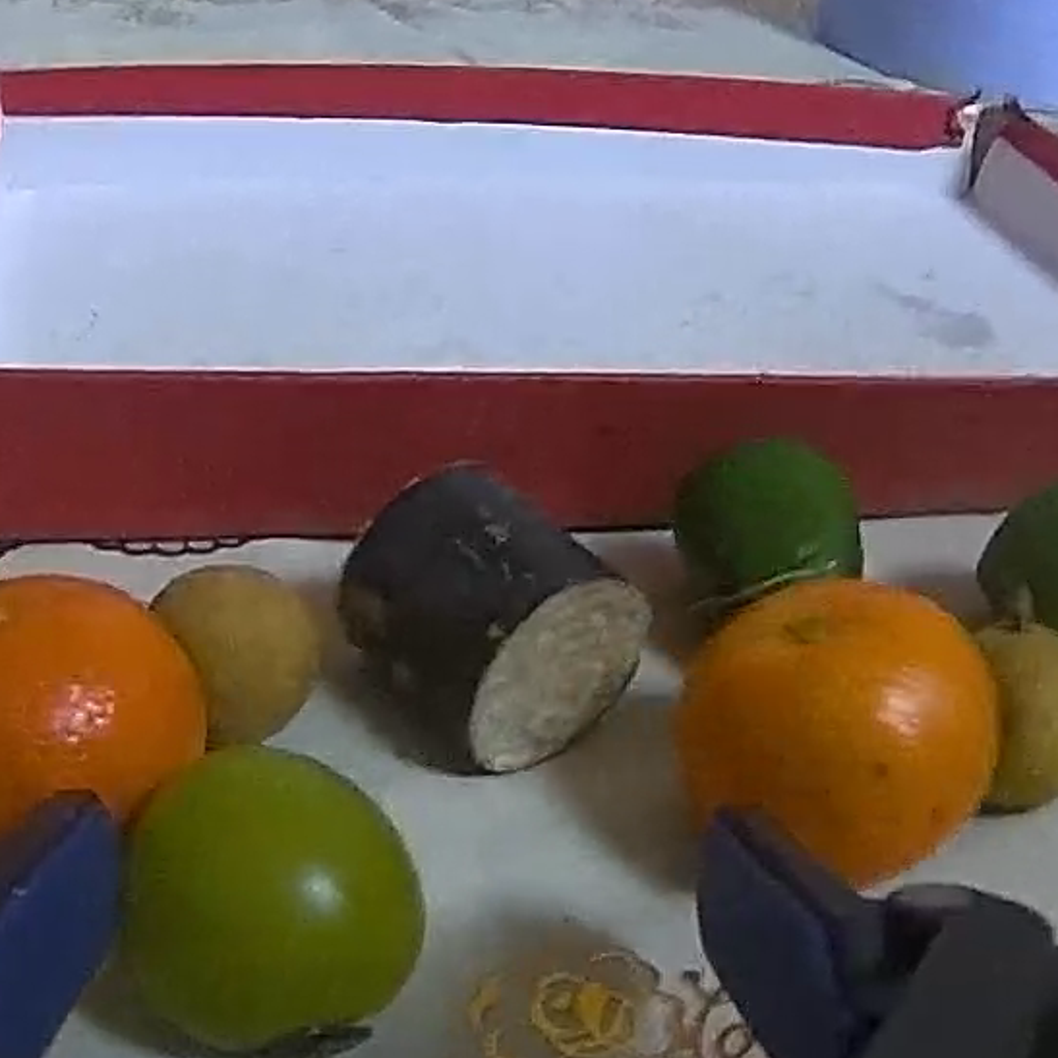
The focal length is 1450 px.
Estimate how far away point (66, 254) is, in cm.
35.1
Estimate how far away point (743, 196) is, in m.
0.427
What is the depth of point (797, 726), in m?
0.175
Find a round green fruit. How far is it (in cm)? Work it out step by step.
Position in the image: (265, 888)
Edge pixels: (220, 750), (305, 1034)
Size in the image = sqrt((305 - 220)^2 + (1034 - 750)^2) = 296 px
Real size ≈ 3.4 cm
Depth = focal length * real size / size in the image = 1450 * 3.4 / 296 = 16.7 cm
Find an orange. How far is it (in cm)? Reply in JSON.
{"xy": [846, 714], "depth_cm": 17.3}
